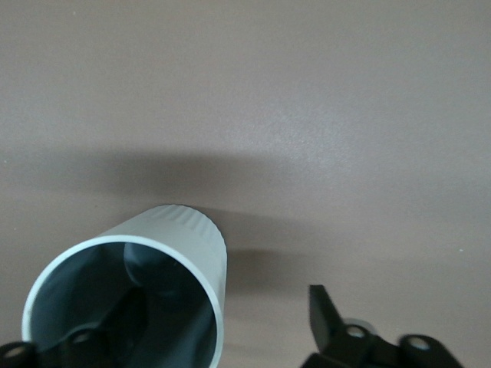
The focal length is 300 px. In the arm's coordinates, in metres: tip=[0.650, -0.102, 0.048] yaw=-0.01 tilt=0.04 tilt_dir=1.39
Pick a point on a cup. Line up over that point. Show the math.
Cup: pixel (193, 244)
Spot straight below the gripper: (227, 293)
Error right in the image ≈ -0.015 m
Error up in the image ≈ 0.032 m
Image right, in the arm's axes = (cos(yaw), sin(yaw)) = (cos(-0.01), sin(-0.01)) = (1.000, -0.010)
Image up, in the arm's axes = (-sin(yaw), cos(yaw)) = (0.010, 1.000)
Move = error right * image right + error up * image up = -0.015 * (1.000, -0.010) + 0.032 * (0.010, 1.000) = (-0.015, 0.032) m
Goal = tip + move = (0.650, -0.102) + (-0.015, 0.032) = (0.635, -0.070) m
Distance to move = sqrt((-0.015)^2 + 0.032^2) = 0.035 m
Lined up to begin with (within 0.02 m)? 0.035 >= 0.02, so no
